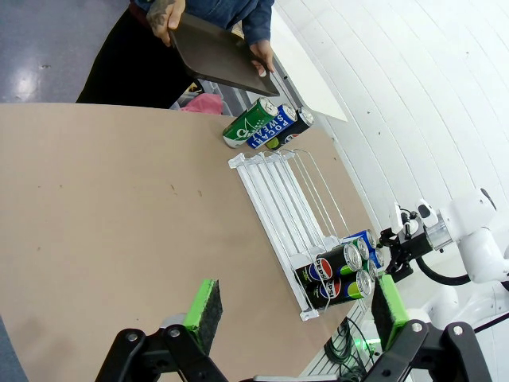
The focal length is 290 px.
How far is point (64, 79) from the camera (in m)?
1.358
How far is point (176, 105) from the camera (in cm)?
166.8
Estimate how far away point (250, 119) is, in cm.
58.1
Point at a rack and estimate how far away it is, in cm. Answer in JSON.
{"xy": [296, 206], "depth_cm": 72.4}
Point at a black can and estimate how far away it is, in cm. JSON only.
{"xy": [305, 122], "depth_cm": 68.8}
